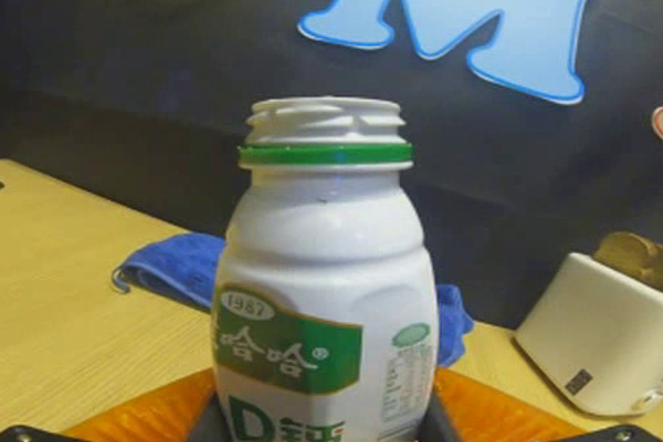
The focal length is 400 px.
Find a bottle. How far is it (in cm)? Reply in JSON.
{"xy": [326, 333], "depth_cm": 8.2}
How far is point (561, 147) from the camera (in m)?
0.415
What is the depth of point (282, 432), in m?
0.095
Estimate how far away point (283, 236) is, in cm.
8.4
